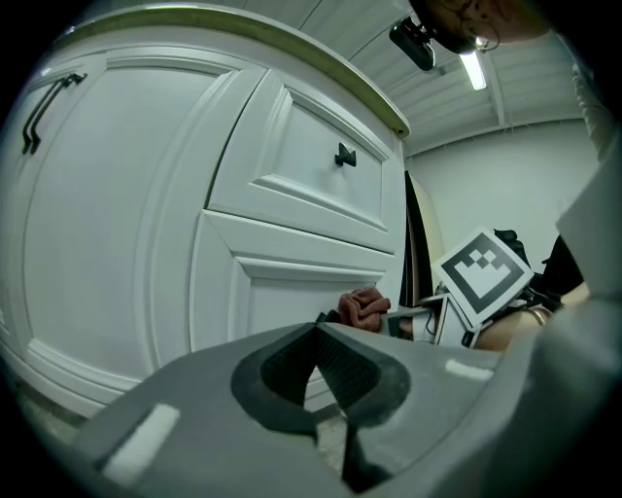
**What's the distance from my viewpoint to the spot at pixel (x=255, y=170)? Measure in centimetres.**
approximately 12.8 cm

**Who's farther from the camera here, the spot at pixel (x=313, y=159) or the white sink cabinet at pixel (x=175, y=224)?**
the spot at pixel (x=313, y=159)

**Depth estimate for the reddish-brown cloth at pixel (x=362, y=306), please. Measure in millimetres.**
approximately 153 mm

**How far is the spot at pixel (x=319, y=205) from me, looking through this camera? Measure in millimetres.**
approximately 168 mm

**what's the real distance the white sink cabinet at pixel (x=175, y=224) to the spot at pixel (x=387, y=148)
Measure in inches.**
approximately 14.8 in

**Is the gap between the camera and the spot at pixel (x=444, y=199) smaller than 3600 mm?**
yes

